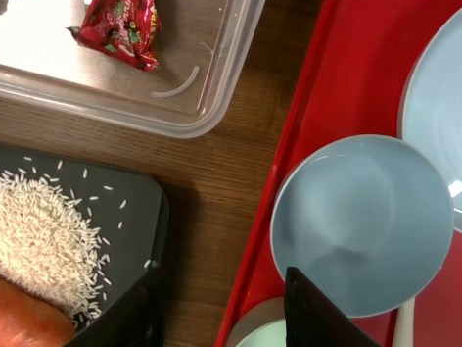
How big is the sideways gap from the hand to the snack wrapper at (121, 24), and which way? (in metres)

left by 0.062

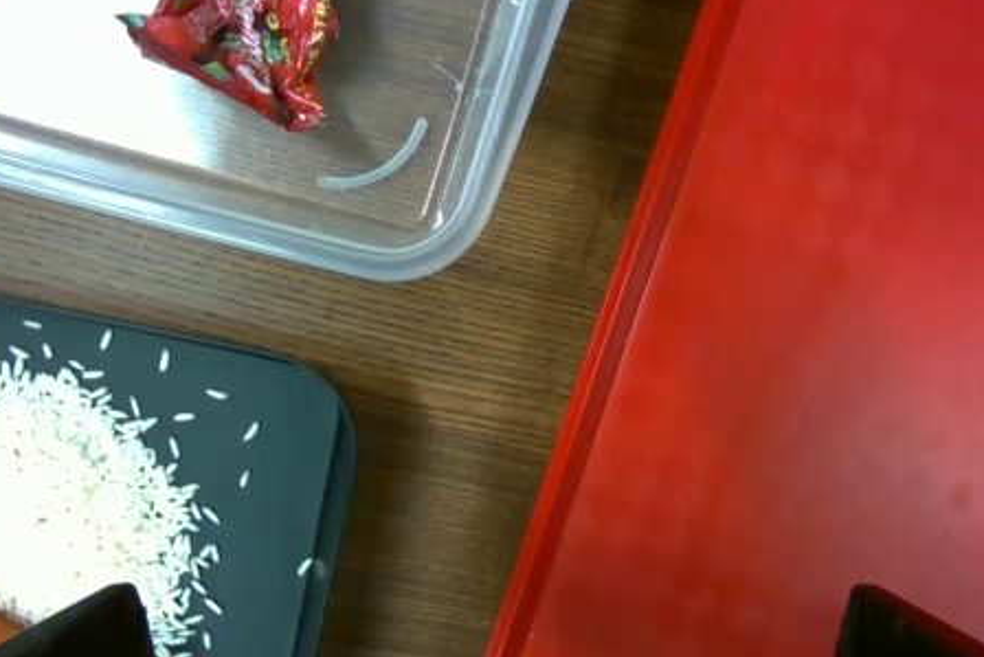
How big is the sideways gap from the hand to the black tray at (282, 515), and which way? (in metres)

left by 0.071

